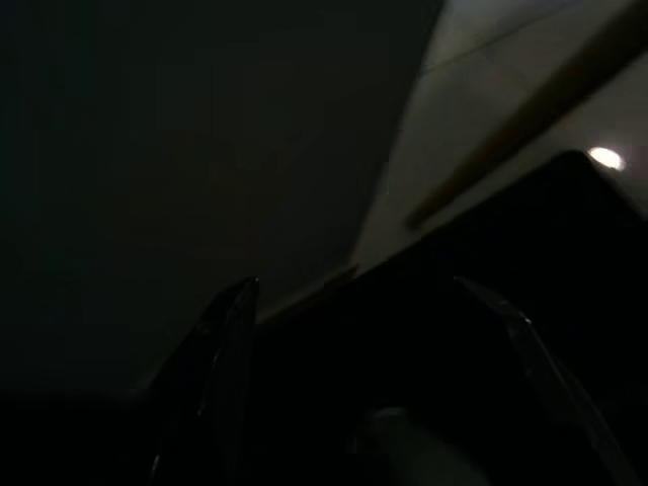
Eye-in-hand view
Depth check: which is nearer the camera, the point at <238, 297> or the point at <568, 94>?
the point at <238, 297>

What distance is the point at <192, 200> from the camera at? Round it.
0.24 m

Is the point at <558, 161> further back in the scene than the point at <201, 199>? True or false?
true

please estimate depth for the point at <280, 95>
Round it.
0.20 m

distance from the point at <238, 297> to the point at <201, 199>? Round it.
0.17 m

